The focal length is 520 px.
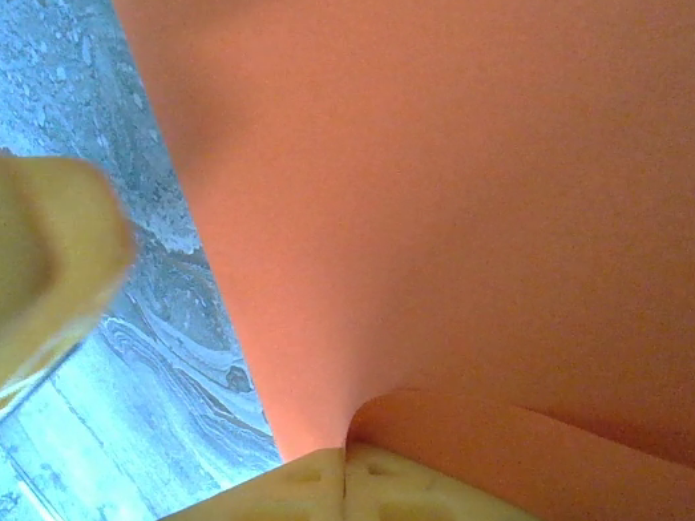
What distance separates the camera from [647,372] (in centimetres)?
5.2

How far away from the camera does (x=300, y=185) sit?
0.075 metres

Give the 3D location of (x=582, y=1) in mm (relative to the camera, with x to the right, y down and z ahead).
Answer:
(20, -22, 44)

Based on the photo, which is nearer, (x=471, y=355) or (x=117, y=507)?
(x=471, y=355)

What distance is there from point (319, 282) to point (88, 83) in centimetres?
6.9

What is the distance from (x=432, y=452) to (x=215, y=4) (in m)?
0.071

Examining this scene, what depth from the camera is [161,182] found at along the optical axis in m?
0.102

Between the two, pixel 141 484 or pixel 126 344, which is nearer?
pixel 126 344

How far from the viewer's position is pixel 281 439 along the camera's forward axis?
0.109 m

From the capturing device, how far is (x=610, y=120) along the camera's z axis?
4.6cm

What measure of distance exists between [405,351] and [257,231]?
32mm

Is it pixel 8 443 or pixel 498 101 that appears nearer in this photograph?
pixel 498 101

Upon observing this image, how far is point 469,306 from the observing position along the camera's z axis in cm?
6.3

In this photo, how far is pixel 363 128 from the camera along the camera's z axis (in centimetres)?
6.4

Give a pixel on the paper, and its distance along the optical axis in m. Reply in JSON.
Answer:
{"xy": [472, 182], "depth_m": 0.057}

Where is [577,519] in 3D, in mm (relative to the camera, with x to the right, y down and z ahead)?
(28, 31, 62)

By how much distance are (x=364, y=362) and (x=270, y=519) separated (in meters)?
0.026

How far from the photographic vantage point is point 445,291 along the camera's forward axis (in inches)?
2.55
